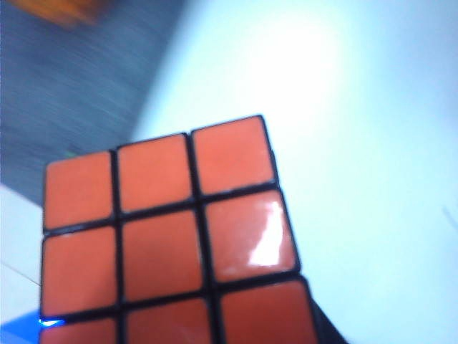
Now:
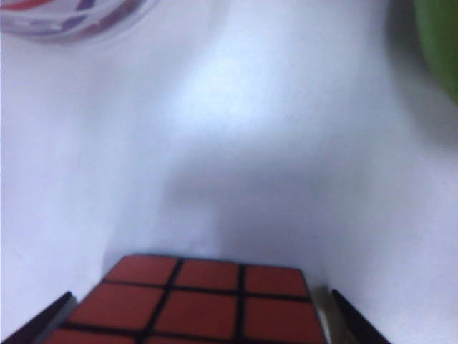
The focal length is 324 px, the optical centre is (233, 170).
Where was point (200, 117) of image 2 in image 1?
out of view
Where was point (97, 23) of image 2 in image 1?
out of view
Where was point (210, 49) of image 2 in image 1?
out of view
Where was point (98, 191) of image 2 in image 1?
out of view
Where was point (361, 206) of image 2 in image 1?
out of view
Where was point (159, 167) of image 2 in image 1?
out of view
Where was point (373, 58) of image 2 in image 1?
out of view
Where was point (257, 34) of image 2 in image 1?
out of view
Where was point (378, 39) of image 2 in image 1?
out of view
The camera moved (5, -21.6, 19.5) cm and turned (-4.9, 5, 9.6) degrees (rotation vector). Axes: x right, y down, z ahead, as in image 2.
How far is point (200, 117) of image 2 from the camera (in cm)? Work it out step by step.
Same point in image 1: out of view, so can't triangulate
Depth: about 9.4 cm
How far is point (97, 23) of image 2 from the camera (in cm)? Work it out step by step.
Same point in image 1: out of view, so can't triangulate
Depth: about 9.1 cm
